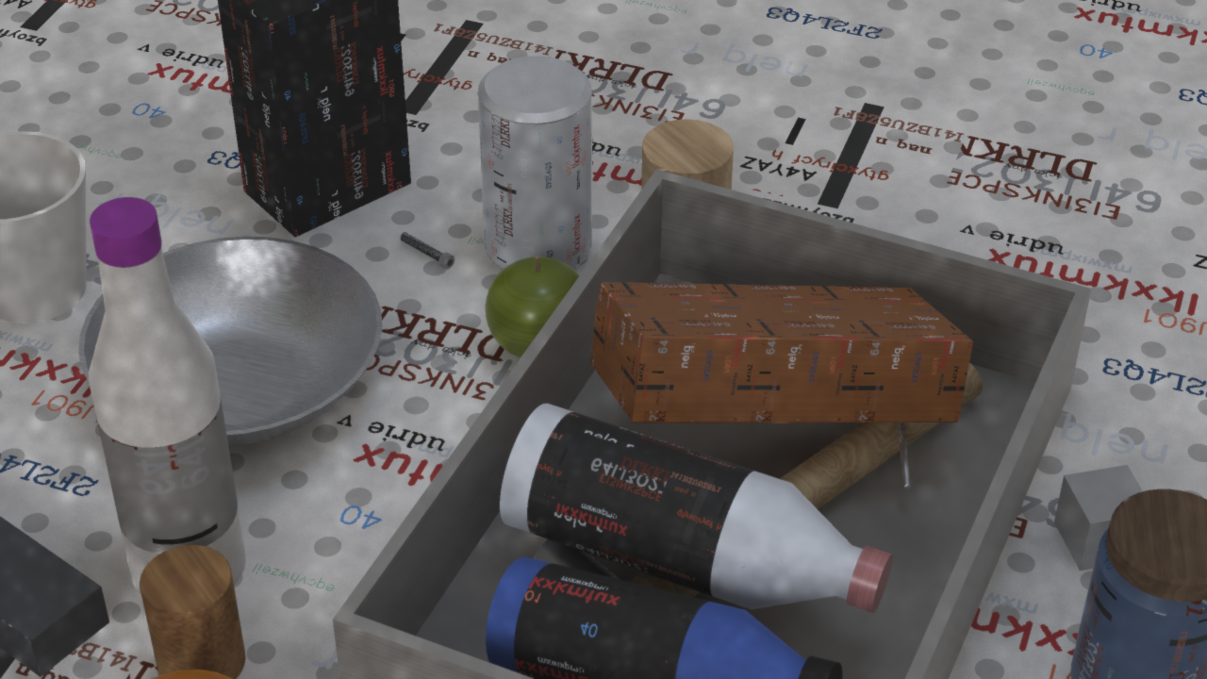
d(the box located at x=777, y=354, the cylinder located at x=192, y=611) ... 32 centimeters
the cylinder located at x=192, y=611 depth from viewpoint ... 100 centimeters
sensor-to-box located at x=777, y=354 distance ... 108 centimeters
